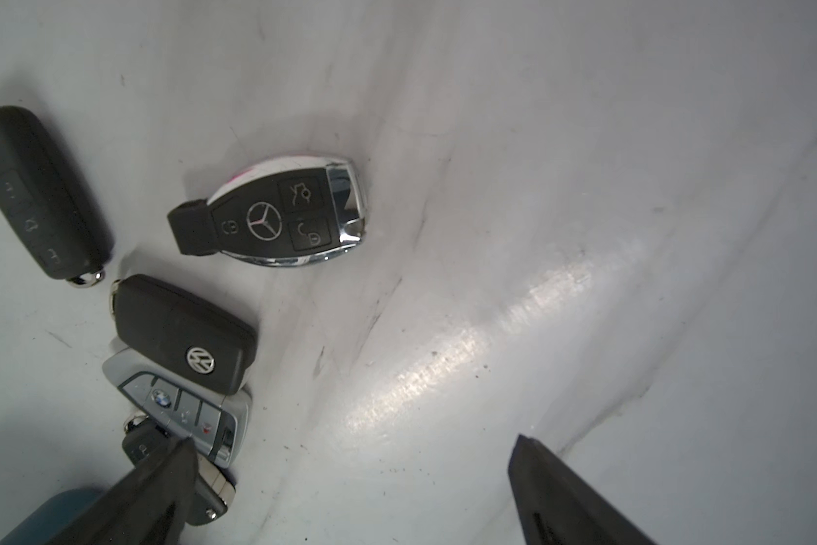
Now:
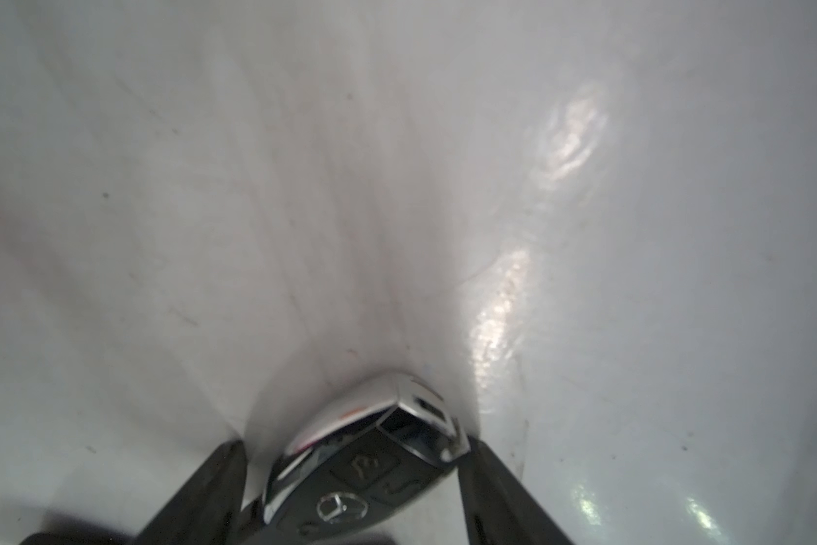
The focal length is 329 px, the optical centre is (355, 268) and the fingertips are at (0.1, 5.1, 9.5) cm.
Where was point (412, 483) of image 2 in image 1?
[317, 235]
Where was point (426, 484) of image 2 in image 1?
[323, 246]
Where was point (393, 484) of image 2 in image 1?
[307, 225]
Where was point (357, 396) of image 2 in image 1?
[323, 156]
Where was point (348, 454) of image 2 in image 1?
[297, 176]
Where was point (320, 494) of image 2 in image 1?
[258, 199]
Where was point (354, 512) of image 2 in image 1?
[269, 230]
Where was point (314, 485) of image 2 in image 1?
[261, 188]
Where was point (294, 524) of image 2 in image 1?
[224, 216]
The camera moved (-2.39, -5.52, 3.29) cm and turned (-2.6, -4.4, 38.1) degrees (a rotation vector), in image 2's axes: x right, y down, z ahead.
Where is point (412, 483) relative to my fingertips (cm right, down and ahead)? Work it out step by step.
Same point in image 1: (317, 235)
Lens distortion: small
Without the rotation = (317, 235) rotated by (2.6, 4.4, -38.1) degrees = (324, 244)
Parallax in y = 244 - 483 = -239 px
Pixels from centre = 244 - 268 = -24 px
Depth = (focal length * move down - pixels from centre * move ahead) / parallax = (329 * (-5.52) - (-24) * 3.29) / (-239) = (-1816.08 - (-78.96)) / (-239) = -1737.12 / (-239) = 7.3 cm
Right of the camera: about 1.3 cm
Down from the camera: about 4.4 cm
Offset = (right, down, depth) - fingertips = (1.3, 4.4, 7.3) - (0.1, 5.1, 9.5) = (1.2, -0.7, -2.2) cm
Between the fingers? maybe
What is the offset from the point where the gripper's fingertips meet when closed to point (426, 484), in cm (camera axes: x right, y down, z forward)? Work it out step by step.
Same point in image 1: (323, 246)
Lens distortion: small
Without the rotation = (323, 246) rotated by (2.6, 4.4, -38.1) degrees = (335, 249)
Parallax in y = 249 - 484 = -235 px
Pixels from centre = 249 - 268 = -19 px
Depth = (focal length * move down - pixels from centre * move ahead) / parallax = (329 * (-5.52) - (-19) * 3.29) / (-235) = (-1816.08 - (-62.51)) / (-235) = -1753.57 / (-235) = 7.5 cm
Right of the camera: about 1.6 cm
Down from the camera: about 4.6 cm
Offset = (right, down, depth) - fingertips = (1.6, 4.6, 7.5) - (0.1, 5.1, 9.5) = (1.5, -0.5, -2.0) cm
Between the fingers? maybe
